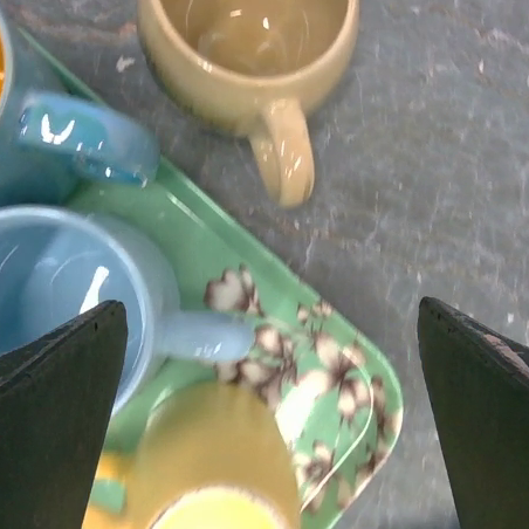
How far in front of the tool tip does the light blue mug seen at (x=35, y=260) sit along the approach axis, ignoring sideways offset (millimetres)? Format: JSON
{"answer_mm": 82}
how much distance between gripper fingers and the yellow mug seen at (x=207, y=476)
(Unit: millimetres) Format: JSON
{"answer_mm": 76}
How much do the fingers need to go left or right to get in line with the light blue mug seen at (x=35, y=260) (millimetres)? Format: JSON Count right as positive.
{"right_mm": -122}
